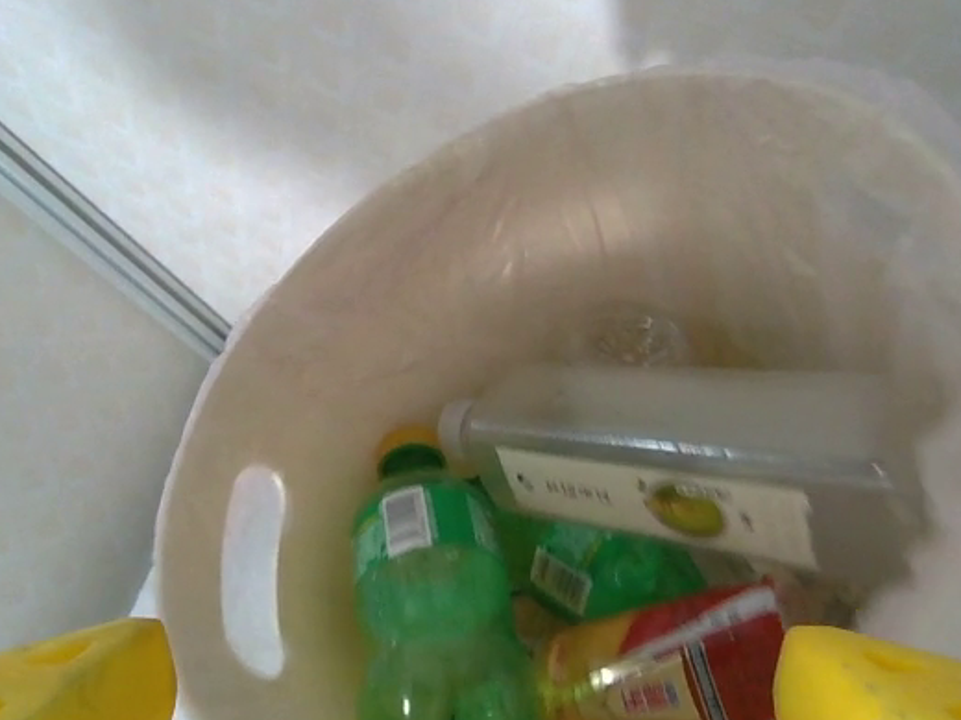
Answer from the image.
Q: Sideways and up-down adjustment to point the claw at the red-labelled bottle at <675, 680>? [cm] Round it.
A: right 7, down 12
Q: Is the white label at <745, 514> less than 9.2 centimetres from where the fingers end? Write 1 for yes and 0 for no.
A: 0
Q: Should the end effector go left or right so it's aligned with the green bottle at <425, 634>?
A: left
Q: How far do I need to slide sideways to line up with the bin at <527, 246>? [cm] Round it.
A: right 2
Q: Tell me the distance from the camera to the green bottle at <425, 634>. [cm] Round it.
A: 25
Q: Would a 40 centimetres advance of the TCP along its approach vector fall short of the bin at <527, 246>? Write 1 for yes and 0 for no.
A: 0
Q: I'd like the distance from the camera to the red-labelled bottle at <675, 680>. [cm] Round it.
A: 24
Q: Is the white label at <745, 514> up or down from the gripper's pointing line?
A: down
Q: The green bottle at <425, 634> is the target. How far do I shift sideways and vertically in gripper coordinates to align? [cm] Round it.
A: left 2, down 11
